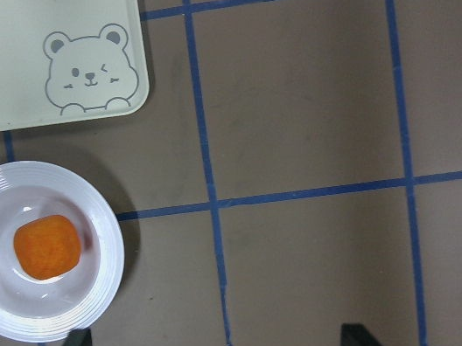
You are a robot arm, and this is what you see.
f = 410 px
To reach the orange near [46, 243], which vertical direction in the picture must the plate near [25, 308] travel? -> up
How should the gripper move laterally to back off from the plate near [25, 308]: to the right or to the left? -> right
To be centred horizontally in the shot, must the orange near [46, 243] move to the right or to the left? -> right
